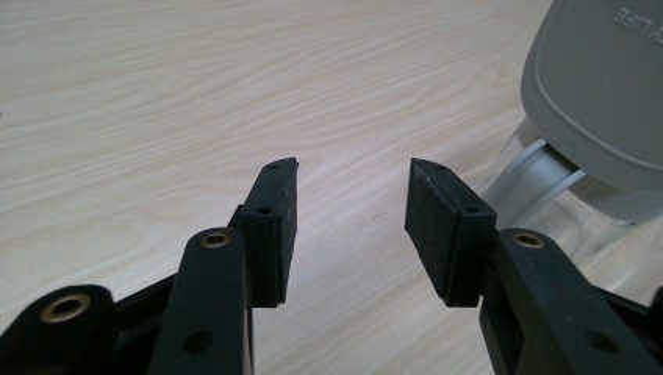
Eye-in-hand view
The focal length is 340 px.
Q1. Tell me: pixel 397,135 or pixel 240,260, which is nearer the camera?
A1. Pixel 240,260

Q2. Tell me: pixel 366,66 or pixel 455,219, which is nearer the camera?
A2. Pixel 455,219

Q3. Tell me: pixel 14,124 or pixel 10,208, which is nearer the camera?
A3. Pixel 10,208

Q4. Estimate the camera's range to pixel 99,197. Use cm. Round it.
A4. 21cm

